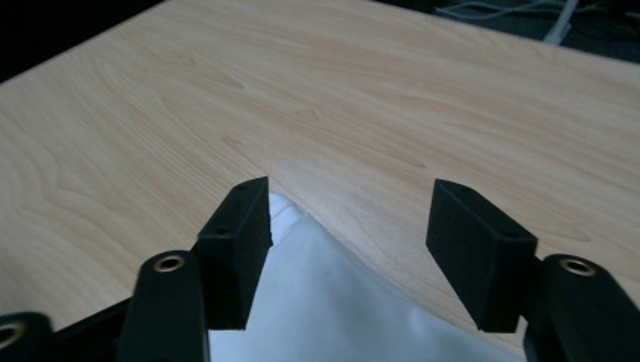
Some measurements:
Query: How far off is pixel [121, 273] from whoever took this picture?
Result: 195 mm
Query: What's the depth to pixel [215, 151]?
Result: 251 mm
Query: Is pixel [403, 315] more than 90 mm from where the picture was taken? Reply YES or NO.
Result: YES
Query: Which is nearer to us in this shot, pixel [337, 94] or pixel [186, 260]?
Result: pixel [186, 260]
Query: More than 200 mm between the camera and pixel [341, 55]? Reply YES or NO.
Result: YES
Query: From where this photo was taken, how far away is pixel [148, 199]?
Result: 228 mm
